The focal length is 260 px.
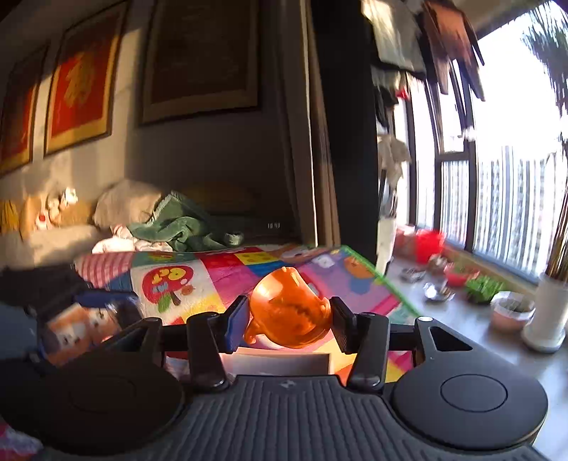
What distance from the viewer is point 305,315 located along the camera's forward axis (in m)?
0.13

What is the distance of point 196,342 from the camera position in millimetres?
74

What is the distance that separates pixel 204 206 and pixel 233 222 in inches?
5.89

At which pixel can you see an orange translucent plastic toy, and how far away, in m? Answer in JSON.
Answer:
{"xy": [288, 312], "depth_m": 0.127}

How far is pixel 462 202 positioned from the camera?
239.7 centimetres

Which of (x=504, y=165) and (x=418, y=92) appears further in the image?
(x=418, y=92)

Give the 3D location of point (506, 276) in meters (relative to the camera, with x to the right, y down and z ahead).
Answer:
(1.764, 0.304, 1.577)

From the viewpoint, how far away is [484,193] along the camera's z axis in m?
2.03

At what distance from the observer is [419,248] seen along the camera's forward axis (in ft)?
8.62

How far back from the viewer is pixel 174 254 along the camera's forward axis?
77.2 centimetres

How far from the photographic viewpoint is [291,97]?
2.480ft

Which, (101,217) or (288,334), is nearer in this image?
(288,334)

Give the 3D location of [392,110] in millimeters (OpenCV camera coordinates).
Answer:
(1106, -1358, 2396)

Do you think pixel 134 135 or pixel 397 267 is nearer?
pixel 134 135

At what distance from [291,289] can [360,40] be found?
1204 millimetres

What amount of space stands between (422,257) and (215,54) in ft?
8.62

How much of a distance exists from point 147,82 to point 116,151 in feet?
1.47

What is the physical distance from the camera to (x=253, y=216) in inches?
43.48
